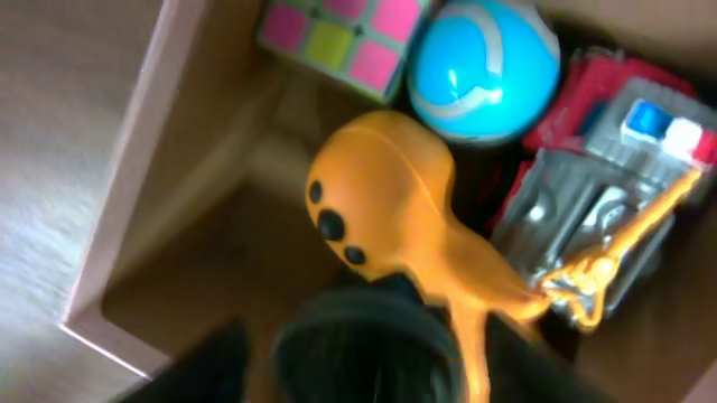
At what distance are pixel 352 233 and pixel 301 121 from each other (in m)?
0.09

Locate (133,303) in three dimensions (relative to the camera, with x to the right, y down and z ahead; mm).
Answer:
(-85, 40, 139)

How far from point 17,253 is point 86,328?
0.604ft

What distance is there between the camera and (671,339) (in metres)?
0.12

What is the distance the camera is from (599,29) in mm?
149

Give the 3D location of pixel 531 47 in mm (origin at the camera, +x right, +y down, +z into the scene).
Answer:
(63, -54, 128)

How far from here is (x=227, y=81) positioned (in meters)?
0.14

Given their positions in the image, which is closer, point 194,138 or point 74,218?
point 194,138

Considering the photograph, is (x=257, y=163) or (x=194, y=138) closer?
(x=194, y=138)

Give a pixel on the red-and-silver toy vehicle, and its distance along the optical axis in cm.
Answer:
(605,158), 11.9 cm

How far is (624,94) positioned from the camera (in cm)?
11.7

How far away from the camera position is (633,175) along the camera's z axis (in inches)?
4.56

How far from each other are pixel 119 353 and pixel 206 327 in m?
0.03

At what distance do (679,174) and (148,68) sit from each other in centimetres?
16.6

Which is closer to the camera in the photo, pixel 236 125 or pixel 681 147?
pixel 681 147

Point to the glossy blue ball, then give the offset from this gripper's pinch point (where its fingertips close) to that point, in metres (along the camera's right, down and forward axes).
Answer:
(482, 61), offset (0.045, -0.084, 0.034)

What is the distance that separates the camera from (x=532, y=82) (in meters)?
0.13

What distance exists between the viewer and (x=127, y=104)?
0.22m

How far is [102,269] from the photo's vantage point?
124mm
